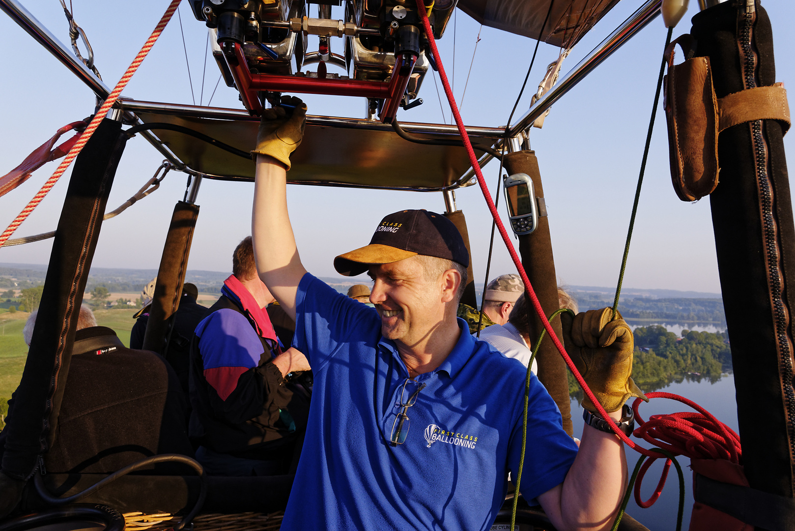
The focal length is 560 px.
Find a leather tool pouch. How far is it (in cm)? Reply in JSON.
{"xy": [707, 118], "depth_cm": 81.4}
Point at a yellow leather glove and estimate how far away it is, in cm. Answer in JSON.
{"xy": [602, 356], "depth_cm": 94.0}
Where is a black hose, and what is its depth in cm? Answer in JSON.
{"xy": [187, 131], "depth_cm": 148.8}
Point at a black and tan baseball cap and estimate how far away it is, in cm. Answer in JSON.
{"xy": [405, 242], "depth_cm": 123.6}
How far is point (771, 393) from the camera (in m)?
0.771
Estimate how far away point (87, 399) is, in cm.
157.6
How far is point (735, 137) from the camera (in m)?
0.805
